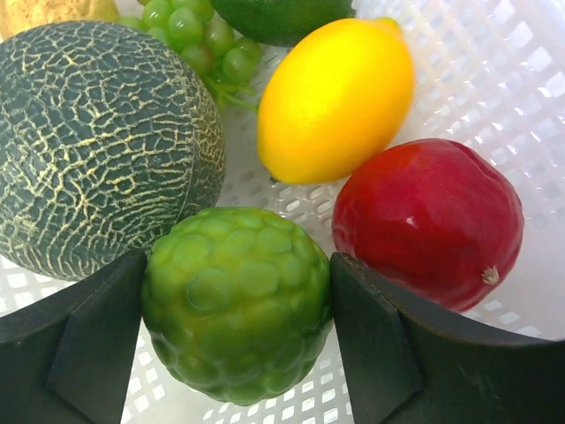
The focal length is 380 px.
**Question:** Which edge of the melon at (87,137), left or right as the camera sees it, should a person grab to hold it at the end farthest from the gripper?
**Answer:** Left.

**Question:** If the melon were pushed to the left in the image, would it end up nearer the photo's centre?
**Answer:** No.

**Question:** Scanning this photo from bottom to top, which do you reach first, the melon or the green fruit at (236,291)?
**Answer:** The green fruit.

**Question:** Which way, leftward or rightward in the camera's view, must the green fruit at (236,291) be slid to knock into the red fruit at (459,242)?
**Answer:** Rightward.

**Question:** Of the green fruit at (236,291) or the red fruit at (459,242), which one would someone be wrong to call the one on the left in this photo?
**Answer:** The red fruit.

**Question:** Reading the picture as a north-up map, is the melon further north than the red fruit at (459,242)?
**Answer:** Yes.

